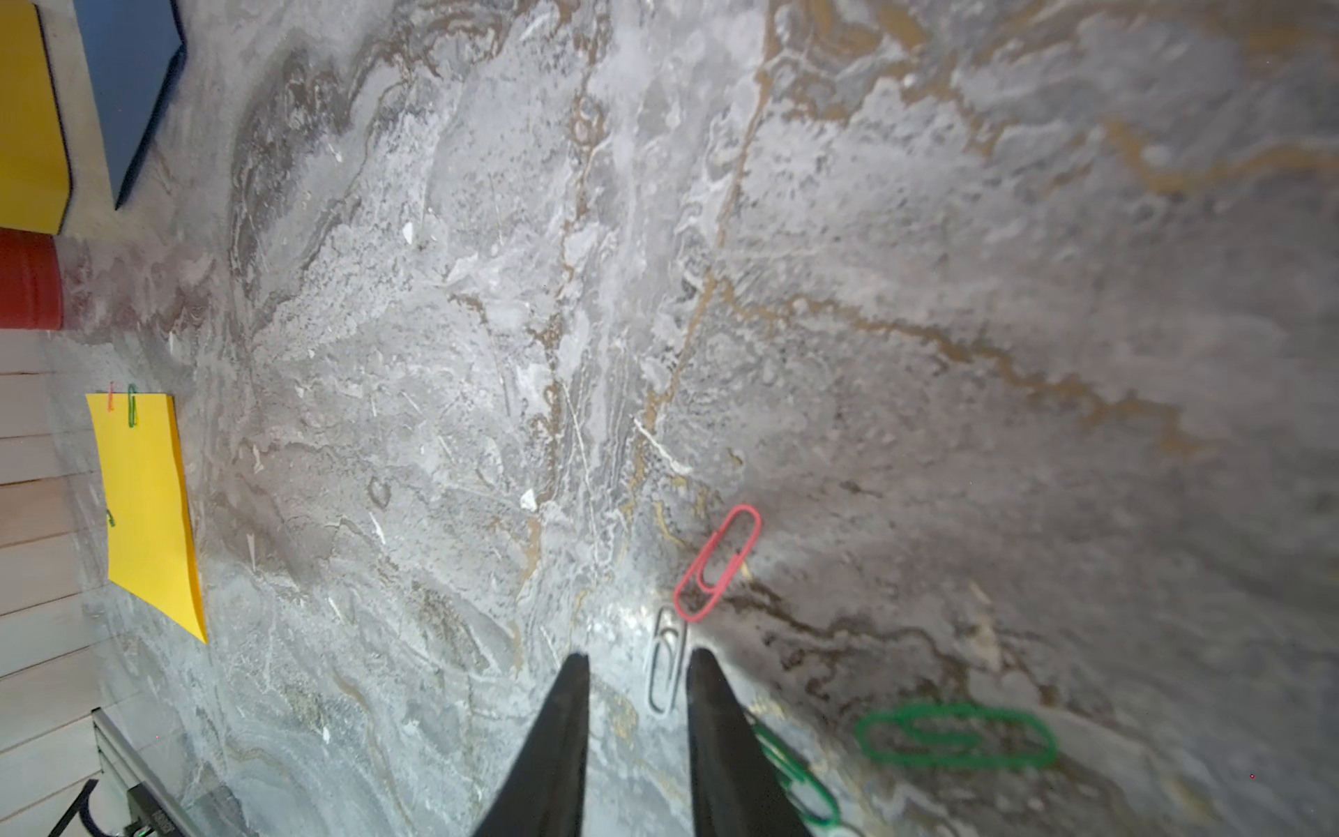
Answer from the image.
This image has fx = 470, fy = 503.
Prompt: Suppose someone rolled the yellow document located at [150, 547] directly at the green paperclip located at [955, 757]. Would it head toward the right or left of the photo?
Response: right

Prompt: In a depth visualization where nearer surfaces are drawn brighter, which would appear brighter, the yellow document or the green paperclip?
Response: the green paperclip

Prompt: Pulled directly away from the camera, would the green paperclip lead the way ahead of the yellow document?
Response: no

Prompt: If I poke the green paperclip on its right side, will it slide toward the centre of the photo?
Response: yes

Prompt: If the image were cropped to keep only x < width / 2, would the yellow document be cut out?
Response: no

